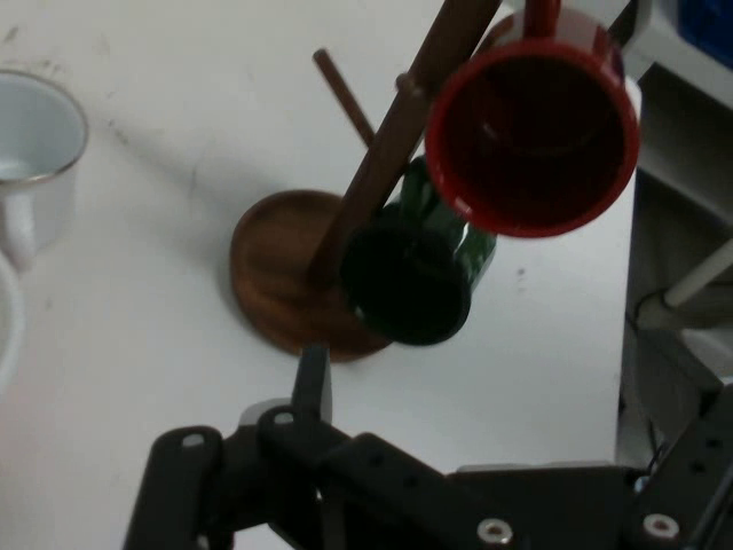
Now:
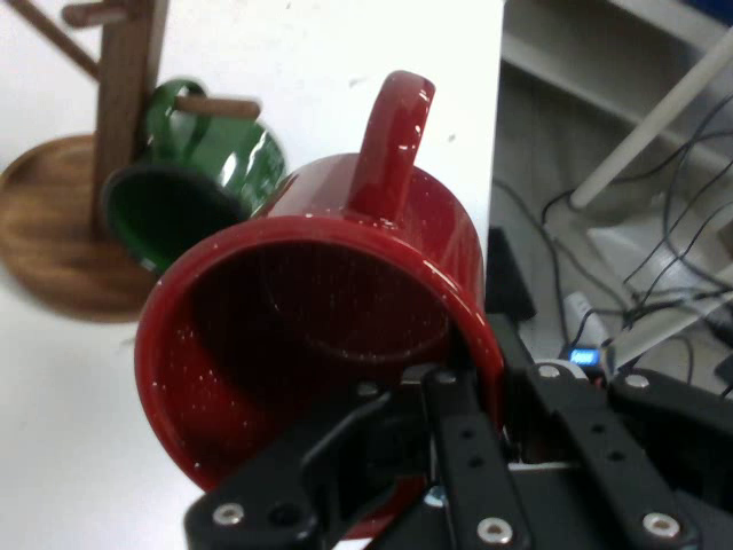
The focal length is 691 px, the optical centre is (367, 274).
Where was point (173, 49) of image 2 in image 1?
hidden
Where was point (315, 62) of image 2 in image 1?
hidden
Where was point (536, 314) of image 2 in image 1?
[625, 407]
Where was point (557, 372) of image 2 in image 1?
on the gripper
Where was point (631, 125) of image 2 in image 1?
[728, 231]
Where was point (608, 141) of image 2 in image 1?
[704, 244]
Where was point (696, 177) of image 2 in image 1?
out of view
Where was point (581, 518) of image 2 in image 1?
on the gripper
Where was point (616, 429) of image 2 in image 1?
on the gripper
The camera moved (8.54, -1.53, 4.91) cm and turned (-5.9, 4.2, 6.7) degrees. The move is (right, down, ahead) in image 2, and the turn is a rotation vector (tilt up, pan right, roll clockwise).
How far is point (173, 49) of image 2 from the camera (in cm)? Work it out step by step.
In image 1: hidden, so can't triangulate
Depth: about 54.1 cm
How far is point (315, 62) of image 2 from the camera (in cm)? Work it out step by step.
In image 1: hidden, so can't triangulate
Depth: about 59.9 cm
